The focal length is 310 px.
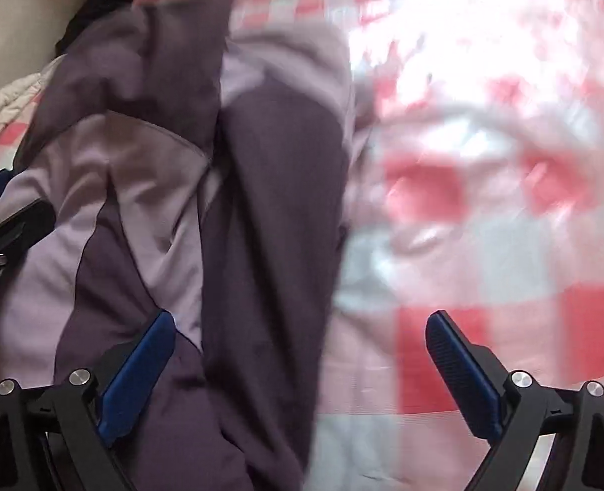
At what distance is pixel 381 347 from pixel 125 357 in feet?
0.382

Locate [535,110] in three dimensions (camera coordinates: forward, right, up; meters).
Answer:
(0.198, 0.212, 0.119)

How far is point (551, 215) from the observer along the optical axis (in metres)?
0.156

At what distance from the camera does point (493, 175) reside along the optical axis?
0.183m

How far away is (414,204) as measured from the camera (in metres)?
0.188

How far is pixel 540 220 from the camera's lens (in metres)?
0.157

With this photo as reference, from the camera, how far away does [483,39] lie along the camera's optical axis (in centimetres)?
26.2

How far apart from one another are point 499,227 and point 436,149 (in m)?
0.076

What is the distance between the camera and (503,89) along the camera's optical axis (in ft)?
0.717

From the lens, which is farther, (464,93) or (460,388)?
(464,93)

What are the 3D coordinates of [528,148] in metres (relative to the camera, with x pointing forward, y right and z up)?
(0.184, 0.178, 0.073)

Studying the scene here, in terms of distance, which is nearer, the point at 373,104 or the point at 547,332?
the point at 547,332

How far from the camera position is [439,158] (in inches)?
7.91

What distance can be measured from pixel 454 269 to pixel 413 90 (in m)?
0.177

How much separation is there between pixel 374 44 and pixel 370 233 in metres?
0.256

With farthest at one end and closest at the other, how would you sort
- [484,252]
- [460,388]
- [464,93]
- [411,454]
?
[464,93] > [484,252] > [411,454] > [460,388]

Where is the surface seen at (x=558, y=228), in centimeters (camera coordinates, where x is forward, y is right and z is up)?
(15.0, 16.8, 0.9)

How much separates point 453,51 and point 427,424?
1.137ft

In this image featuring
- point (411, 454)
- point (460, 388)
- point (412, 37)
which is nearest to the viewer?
point (460, 388)

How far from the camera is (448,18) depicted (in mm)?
298

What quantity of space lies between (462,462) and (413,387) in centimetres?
5.0

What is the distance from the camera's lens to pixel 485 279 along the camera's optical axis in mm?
152

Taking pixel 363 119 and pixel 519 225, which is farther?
pixel 363 119
